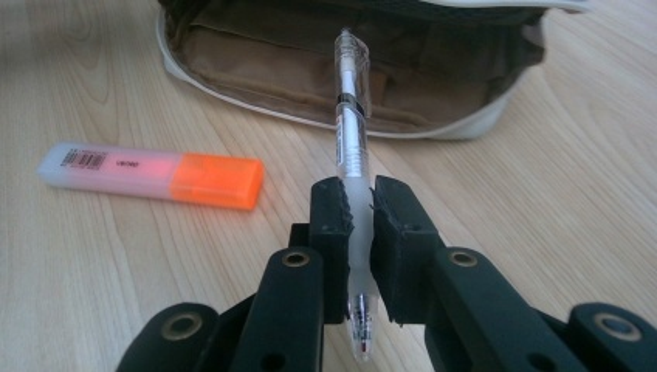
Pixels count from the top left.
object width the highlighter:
0.023m
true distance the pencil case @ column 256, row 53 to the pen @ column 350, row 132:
0.128m
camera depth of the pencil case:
0.207m
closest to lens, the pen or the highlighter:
the pen
